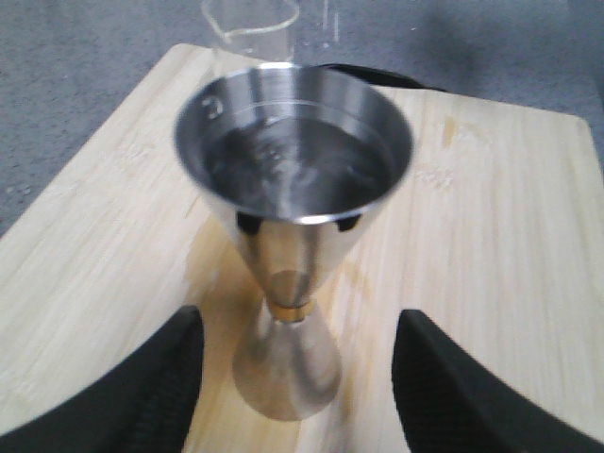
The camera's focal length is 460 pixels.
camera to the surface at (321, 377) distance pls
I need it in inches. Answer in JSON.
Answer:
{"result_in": 6.7}
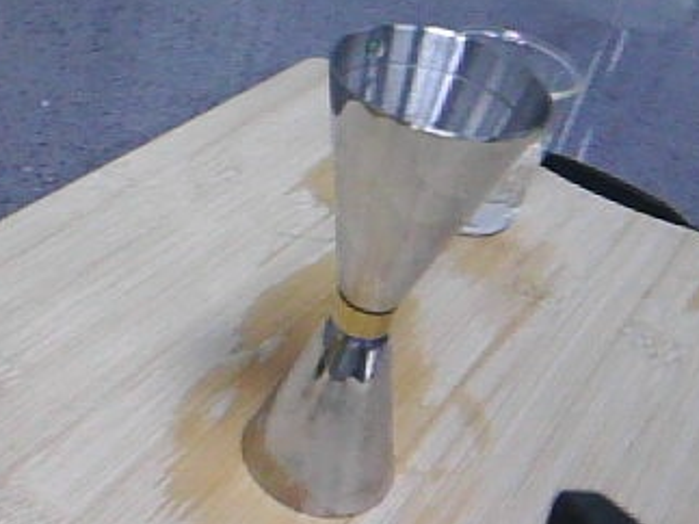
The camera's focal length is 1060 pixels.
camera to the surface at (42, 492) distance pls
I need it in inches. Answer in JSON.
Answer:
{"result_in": 9.9}
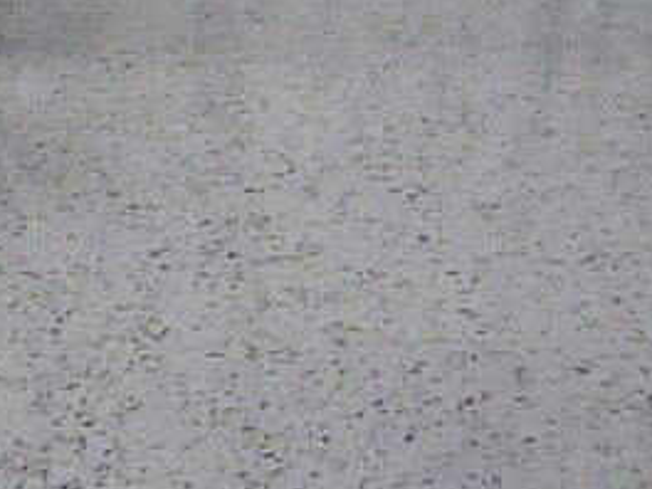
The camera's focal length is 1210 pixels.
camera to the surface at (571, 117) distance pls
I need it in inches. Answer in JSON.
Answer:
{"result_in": 14.4}
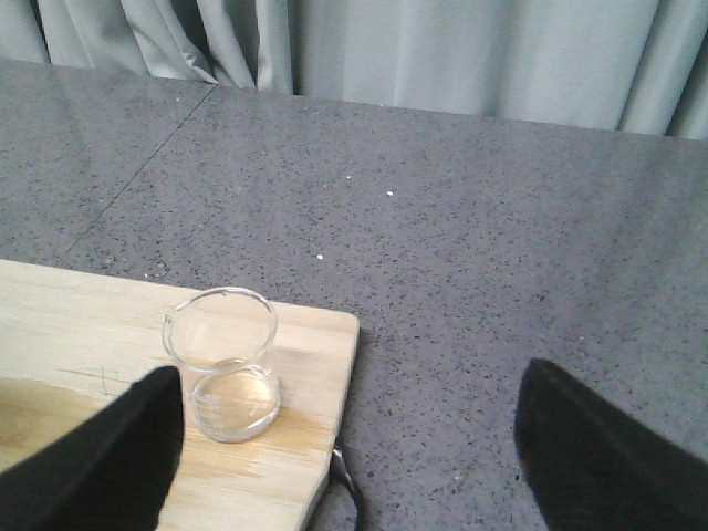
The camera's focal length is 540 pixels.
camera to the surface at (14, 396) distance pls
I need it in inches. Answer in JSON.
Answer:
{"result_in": 11.0}
